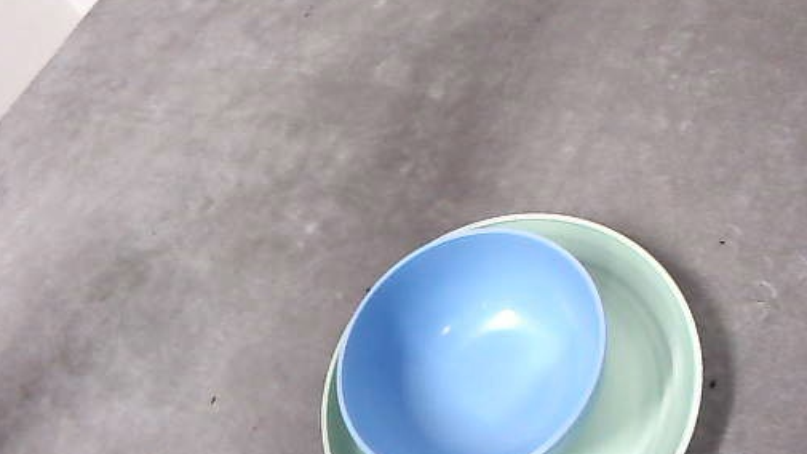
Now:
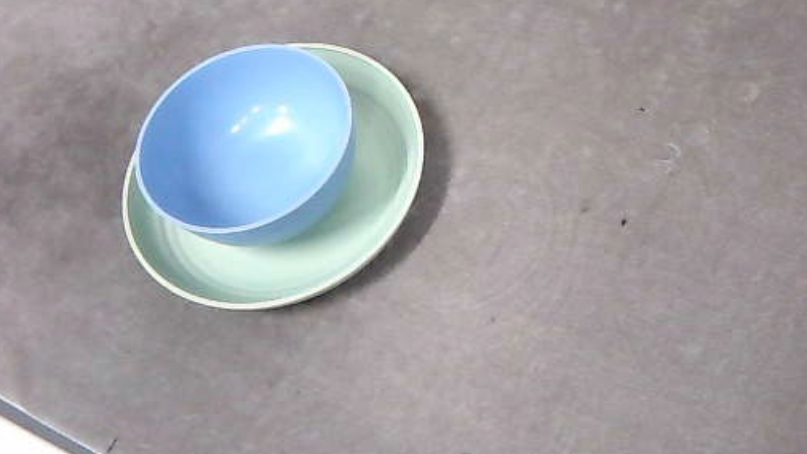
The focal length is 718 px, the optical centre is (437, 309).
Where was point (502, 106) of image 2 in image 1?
hidden
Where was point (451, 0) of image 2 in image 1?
[498, 141]
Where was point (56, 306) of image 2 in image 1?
out of view
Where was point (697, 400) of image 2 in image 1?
out of view
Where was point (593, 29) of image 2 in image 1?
[656, 154]
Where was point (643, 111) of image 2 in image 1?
[724, 243]
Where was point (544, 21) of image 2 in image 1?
[599, 151]
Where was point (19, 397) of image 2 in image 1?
out of view
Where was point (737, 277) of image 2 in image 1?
out of view
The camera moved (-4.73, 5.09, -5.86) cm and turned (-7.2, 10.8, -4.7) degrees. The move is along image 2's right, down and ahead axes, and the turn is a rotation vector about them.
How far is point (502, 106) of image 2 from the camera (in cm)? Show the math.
Match in image 1: hidden, so can't triangulate
Estimated depth ~ 47.7 cm
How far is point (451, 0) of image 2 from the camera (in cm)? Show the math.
Match in image 1: (498, 141)
Lens distortion: small
With the camera's turn undone = (498, 141) rotated by (7.2, -10.8, 4.7) degrees = (380, 42)
Parallax in x = 380 - 451 = -71 px
Pixels from centre = 380 - 437 = -57 px
Depth = (focal length * move right - pixels from centre * move ahead) / parallax = (718 * (-4.73) - (-57) * (-5.86)) / (-71) = (-3396.14 - 334.02) / (-71) = -3730.16 / (-71) = 52.5 cm
